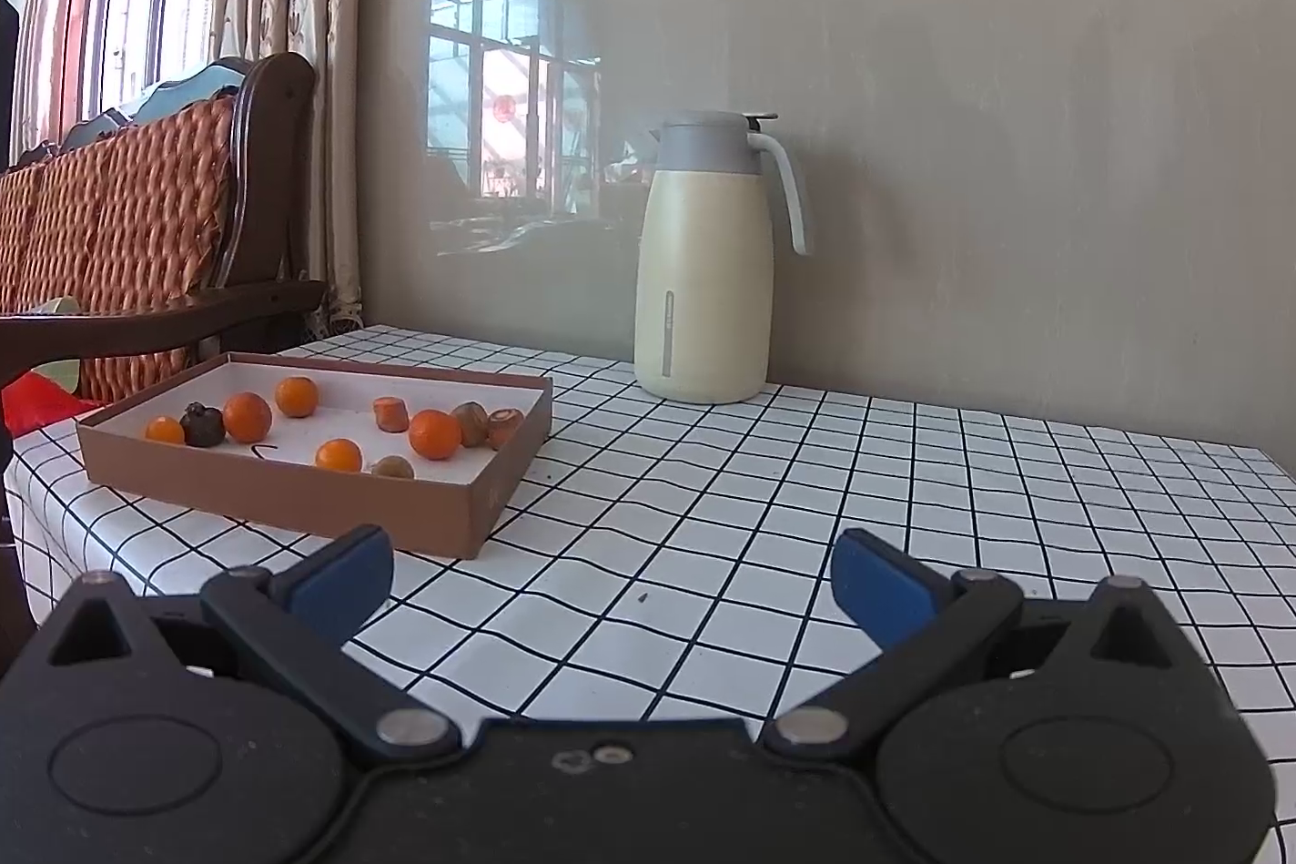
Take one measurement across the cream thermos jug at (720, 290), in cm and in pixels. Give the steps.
Physical span ≈ 26.8 cm
Edges: (712, 402), (734, 113)
Span in pixels = sqrt((734 - 712)^2 + (402 - 113)^2) = 290 px
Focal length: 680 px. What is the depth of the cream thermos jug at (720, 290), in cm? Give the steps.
Depth = focal length * physical span / span in pixels = 680 * 26.8 / 290 = 62.8 cm
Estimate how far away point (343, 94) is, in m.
0.866
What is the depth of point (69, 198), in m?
1.061
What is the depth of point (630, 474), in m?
0.487
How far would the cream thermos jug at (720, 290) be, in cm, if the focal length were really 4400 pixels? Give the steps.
Depth = focal length * physical span / span in pixels = 4400 * 26.8 / 290 = 406.6 cm
